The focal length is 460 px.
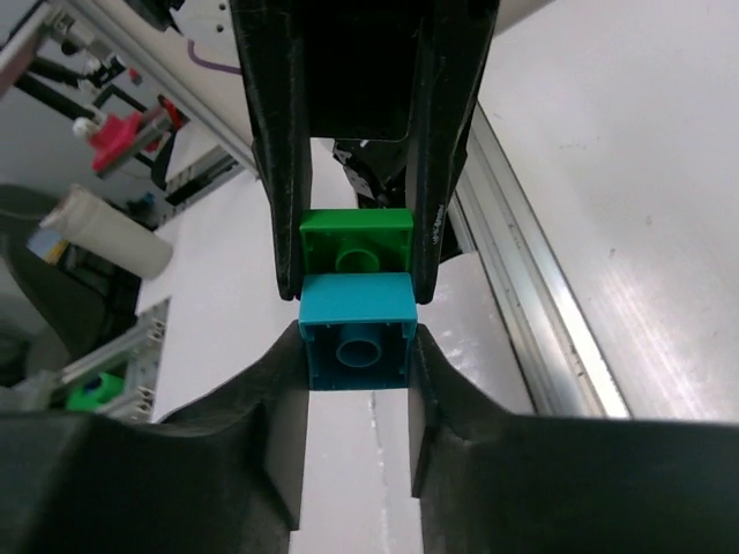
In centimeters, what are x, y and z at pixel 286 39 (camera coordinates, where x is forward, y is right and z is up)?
(11.8, -2.4, 6.1)

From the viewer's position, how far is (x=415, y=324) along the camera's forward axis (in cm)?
12.1

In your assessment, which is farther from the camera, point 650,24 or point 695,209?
point 650,24

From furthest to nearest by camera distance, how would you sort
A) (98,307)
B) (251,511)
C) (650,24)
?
(98,307), (650,24), (251,511)

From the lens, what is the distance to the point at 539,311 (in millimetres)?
419

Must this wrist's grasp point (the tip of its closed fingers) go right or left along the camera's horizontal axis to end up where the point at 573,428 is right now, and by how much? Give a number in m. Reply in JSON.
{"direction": "right", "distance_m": 0.020}

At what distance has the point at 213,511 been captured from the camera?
0.061m

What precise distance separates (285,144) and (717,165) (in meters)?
0.422

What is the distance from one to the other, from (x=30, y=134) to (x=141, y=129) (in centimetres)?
147.1

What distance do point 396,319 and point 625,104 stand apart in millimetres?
476

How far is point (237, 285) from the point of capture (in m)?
0.685

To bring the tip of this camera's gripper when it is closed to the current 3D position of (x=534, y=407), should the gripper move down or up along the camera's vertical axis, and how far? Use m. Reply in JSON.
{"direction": "down", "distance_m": 0.092}

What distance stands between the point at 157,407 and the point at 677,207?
67.9cm

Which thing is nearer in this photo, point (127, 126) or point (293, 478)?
point (293, 478)

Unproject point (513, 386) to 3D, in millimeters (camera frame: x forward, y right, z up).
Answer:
(386, 114, -96)

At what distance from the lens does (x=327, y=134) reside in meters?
0.180

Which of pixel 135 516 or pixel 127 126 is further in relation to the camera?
pixel 127 126

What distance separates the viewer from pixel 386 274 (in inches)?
5.11

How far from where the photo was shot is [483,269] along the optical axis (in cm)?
46.3

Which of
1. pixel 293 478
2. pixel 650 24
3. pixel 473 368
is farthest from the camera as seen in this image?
pixel 650 24

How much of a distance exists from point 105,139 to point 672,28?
1328mm

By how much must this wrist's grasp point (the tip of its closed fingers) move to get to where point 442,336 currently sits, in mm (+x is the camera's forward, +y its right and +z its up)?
(297, 68, -43)

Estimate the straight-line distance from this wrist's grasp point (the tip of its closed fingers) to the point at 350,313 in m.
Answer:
0.031

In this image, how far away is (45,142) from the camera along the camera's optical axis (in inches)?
88.76

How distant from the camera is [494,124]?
1.850 ft

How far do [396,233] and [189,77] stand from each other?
681mm

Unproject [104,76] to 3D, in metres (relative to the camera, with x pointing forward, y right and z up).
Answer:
(1.136, -0.699, 0.500)
